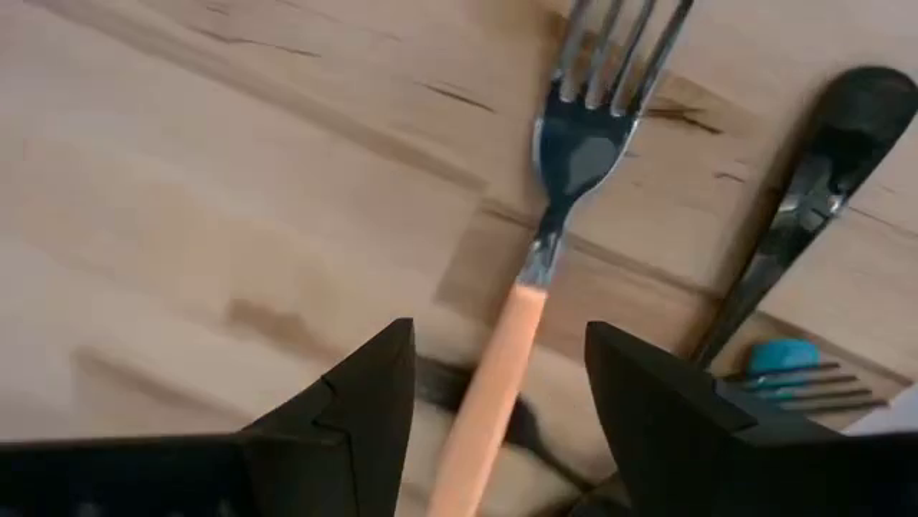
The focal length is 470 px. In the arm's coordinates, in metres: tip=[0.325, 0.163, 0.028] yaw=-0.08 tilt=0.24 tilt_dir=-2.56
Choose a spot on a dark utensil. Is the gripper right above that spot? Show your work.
Dark utensil: pixel (868, 102)
Spot straight below the gripper: (524, 265)
Error right in the image ~ 0.075 m
Error up in the image ~ 0.049 m
Image right, in the arm's axes = (cos(yaw), sin(yaw)) = (cos(-0.08), sin(-0.08)) = (0.997, -0.080)
Image up, in the arm's axes = (-sin(yaw), cos(yaw)) = (0.080, 0.997)
Move = error right * image right + error up * image up = 0.075 * (0.997, -0.080) + 0.049 * (0.080, 0.997) = (0.079, 0.043) m
New position = tip + move = (0.325, 0.163) + (0.079, 0.043) = (0.404, 0.206) m
Length of the move = sqrt(0.079**2 + 0.043**2) = 0.090 m
Lined up (within 0.02 m)? 0.090 >= 0.02, so no
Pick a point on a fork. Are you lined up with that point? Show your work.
Fork: pixel (588, 121)
Spot straight below the gripper: (524, 265)
Error right in the image ~ 0.014 m
Error up in the image ~ 0.043 m
Image right, in the arm's axes = (cos(yaw), sin(yaw)) = (cos(-0.08), sin(-0.08)) = (0.997, -0.080)
Image up, in the arm's axes = (-sin(yaw), cos(yaw)) = (0.080, 0.997)
Move = error right * image right + error up * image up = 0.014 * (0.997, -0.080) + 0.043 * (0.080, 0.997) = (0.017, 0.042) m
New position = tip + move = (0.325, 0.163) + (0.017, 0.042) = (0.342, 0.205) m
Length of the move = sqrt(0.017**2 + 0.042**2) = 0.045 m
Lined up (within 0.02 m)? 0.045 >= 0.02, so no
